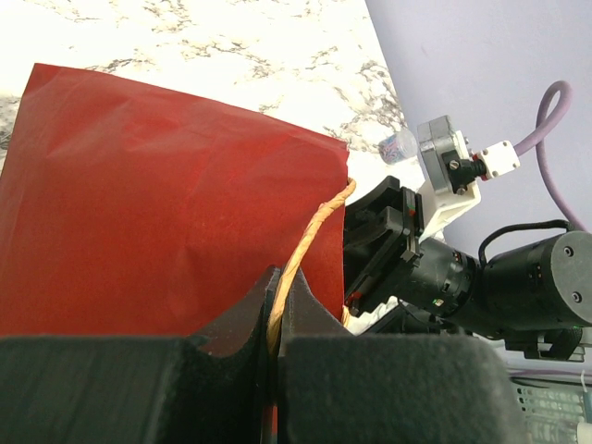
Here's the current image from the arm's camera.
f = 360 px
Question: Looking at this photo, would you say the point at (527, 190) is nearer to the camera than the point at (151, 240)? Write 1 for yes and 0 for no.
Answer: 0

Question: Looking at this photo, would you say the point at (506, 96) is nearer to the camera than the point at (165, 158)? Write 1 for yes and 0 for no.
Answer: 0

Question: Looking at this photo, would you say the point at (67, 318) is nearer to the camera than the point at (125, 61)? Write 1 for yes and 0 for no.
Answer: 1

Question: depth of the point at (545, 191)
Answer: The camera is 28.4 in from the point at (545, 191).

Question: Roughly how far is the point at (125, 61) from the point at (545, 191) in the actual scene?
Answer: Straight line: 30.5 in.

Question: dist the point at (67, 318) to the point at (506, 96)?
Answer: About 32.7 in.

